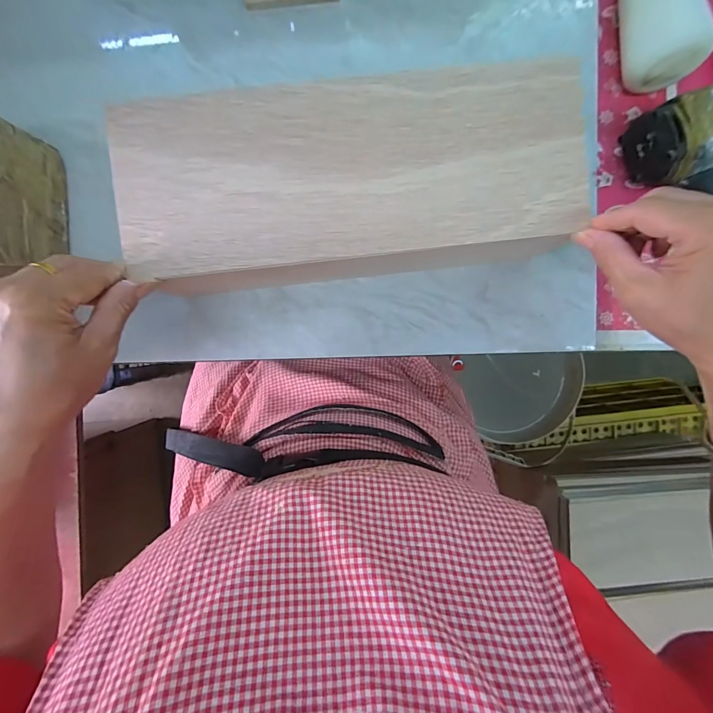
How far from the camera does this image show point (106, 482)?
883 mm

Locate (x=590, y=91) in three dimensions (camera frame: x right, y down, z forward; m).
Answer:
(0.225, -0.255, 0.354)

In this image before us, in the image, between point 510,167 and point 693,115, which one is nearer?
point 510,167

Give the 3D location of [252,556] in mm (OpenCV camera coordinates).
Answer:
(-51, 98, 180)

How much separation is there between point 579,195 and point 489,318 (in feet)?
0.41

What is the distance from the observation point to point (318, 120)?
0.852 ft

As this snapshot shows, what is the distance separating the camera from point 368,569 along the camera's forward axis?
0.17 meters

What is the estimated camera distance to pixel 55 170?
1.110 ft

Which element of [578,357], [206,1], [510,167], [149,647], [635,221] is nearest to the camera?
[149,647]

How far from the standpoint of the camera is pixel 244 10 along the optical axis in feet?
1.13

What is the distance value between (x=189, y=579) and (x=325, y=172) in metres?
0.26

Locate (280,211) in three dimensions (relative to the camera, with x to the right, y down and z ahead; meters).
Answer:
(-0.054, -0.104, 0.264)

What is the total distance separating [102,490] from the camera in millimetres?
874

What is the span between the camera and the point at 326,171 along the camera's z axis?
0.26m

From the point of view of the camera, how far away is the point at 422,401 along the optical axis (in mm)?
400

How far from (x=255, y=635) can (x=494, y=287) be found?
1.068 ft

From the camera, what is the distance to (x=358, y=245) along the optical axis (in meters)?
0.27

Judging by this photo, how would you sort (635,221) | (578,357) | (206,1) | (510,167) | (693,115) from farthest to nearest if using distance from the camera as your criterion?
(578,357), (206,1), (693,115), (510,167), (635,221)

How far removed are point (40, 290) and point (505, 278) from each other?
1.173 feet

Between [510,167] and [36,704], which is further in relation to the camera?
[510,167]

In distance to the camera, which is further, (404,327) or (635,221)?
(404,327)

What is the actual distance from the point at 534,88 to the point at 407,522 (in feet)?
0.99

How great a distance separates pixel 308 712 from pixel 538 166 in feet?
1.10
